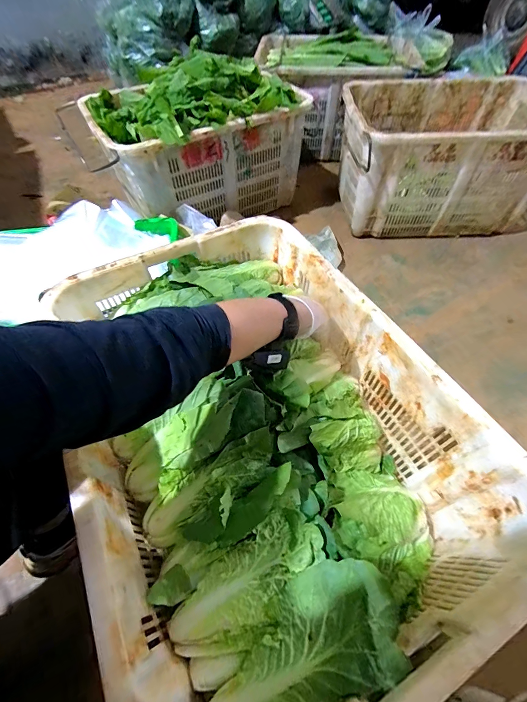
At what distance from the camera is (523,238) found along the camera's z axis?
1.160m

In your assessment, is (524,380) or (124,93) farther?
(124,93)

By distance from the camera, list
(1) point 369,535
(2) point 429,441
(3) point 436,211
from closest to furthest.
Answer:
(1) point 369,535
(2) point 429,441
(3) point 436,211

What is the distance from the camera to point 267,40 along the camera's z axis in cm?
153.1

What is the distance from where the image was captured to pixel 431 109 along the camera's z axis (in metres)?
1.239

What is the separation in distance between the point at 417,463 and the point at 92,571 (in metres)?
0.480

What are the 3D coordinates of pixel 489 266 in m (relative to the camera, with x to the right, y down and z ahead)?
(0.781, -0.293, 1.084)

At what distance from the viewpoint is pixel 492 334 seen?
0.902 metres

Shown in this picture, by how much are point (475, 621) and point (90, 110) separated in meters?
1.453

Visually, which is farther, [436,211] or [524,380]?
[436,211]

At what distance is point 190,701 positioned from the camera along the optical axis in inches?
13.18

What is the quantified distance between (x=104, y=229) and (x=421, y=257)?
102.1 cm

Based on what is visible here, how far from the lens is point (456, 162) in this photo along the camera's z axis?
0.955m

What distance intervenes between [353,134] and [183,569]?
4.052 feet

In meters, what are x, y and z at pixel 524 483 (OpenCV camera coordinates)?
(0.299, 0.151, 0.359)

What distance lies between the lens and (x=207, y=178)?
40.24 inches

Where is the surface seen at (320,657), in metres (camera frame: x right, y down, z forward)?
(0.057, 0.305, 0.312)

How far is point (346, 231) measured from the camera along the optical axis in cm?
122.5

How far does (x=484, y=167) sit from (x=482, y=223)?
0.223 m

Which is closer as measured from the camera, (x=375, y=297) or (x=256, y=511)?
(x=256, y=511)

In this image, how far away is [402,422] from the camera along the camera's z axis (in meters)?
0.531

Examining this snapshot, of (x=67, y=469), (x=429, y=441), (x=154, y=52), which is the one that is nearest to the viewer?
(x=67, y=469)

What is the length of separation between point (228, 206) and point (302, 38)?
3.833 feet
